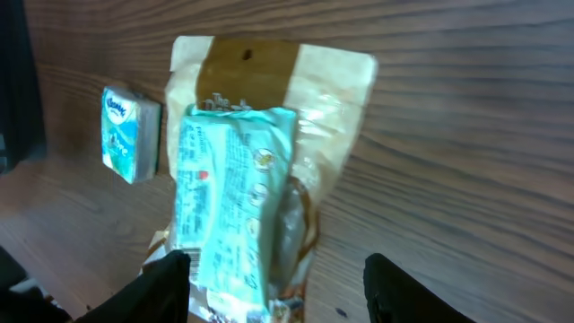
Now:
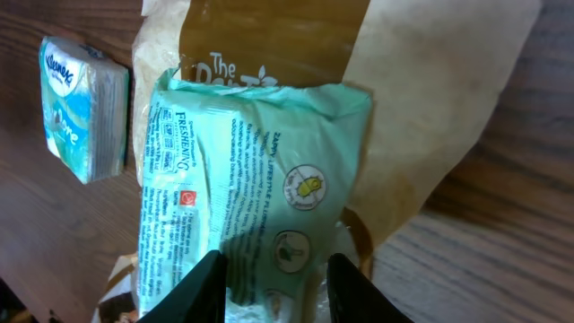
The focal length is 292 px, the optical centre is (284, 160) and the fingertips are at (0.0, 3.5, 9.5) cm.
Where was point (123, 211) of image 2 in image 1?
[154, 207]
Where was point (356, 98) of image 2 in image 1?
[288, 114]
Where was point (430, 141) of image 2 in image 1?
[331, 134]
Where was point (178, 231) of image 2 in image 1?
[198, 194]
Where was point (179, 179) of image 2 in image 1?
[198, 164]
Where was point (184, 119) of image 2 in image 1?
[200, 130]
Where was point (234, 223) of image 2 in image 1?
[228, 185]
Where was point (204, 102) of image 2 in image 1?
[210, 120]
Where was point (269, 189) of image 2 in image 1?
[245, 163]
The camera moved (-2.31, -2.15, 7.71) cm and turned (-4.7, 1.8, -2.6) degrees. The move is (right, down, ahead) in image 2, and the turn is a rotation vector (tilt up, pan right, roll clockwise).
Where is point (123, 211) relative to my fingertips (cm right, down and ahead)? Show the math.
In image 1: (154, 207)
Lens distortion: small
With the camera's turn undone = (154, 207) rotated by (4.7, -1.8, 2.6) degrees = (143, 177)
Shift in y = 177 - 211 = -34 px
Pixels from centre = 177 - 160 = 17 px
Depth = (focal length * move down - pixels from centre * move ahead) / shift = (292 * (-2.15) - 17 * 7.71) / (-34) = (-627.8 - 131.07) / (-34) = -758.87 / (-34) = 22.3 cm
Right of the camera = (x - centre x) * depth / focal length = (123 - 284) * 22.3 / 292 = -12.3 cm
Down from the camera = (y - centre y) * depth / focal length = (211 - 160) * 22.3 / 292 = 3.9 cm
Offset = (right, down, depth) - fingertips = (-12.3, 3.9, 22.3) - (0.0, 3.5, 9.5) = (-12.3, 0.4, 12.8) cm
Is that point where the fingertips would close? no
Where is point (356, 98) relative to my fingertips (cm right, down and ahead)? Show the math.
In image 1: (288, 114)
Lens distortion: small
With the camera's turn undone = (288, 114) rotated by (4.7, -1.8, 2.6) degrees = (281, 89)
Shift in x = 281 - 356 = -75 px
Pixels from centre = 281 - 284 = -3 px
Depth = (focal length * move right - pixels from centre * move ahead) / shift = (292 * (-2.31) - (-3) * 7.71) / (-75) = (-674.52 - (-23.13)) / (-75) = -651.39 / (-75) = 8.7 cm
Right of the camera = (x - centre x) * depth / focal length = (356 - 284) * 8.7 / 292 = 2.1 cm
Down from the camera = (y - centre y) * depth / focal length = (98 - 160) * 8.7 / 292 = -1.8 cm
Offset = (right, down, depth) - fingertips = (2.1, -1.8, 8.7) - (0.0, 3.5, 9.5) = (2.1, -5.3, -0.8) cm
Is that point where the fingertips would close? no
